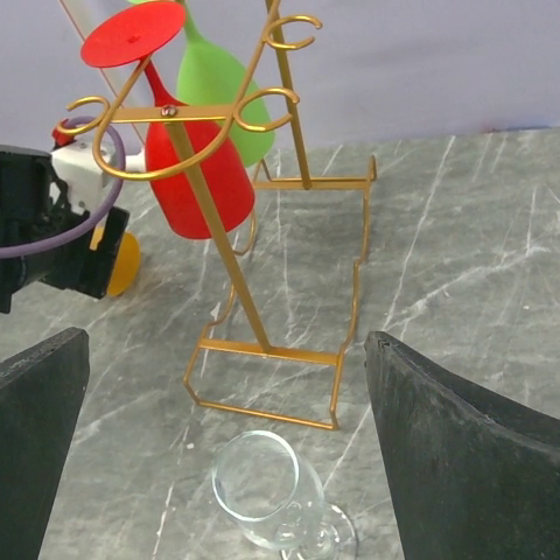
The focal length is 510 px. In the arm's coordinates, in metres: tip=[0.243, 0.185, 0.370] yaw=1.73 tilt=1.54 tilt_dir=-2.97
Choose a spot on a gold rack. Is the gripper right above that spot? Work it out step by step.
Gold rack: at (170, 116)
Spot straight below the gripper: (366, 558)
Offset right in the picture ≈ -0.046 m
Offset up in the picture ≈ 0.168 m
Picture right, in the arm's axes = (cos(yaw), sin(yaw)) = (cos(1.73), sin(1.73)) = (-0.159, 0.987)
Picture up, in the arm's axes = (-sin(yaw), cos(yaw)) = (-0.987, -0.159)
Move = offset right × picture right + offset up × picture up = -0.046 × (-0.159, 0.987) + 0.168 × (-0.987, -0.159) = (-0.159, -0.072) m
Target = tip + move = (0.243, 0.185) + (-0.159, -0.072) = (0.084, 0.113) m
Length of the move = √((-0.159)² + (-0.072)²) = 0.175 m
Lined up (within 0.02 m)? 0.175 ≥ 0.02, so no
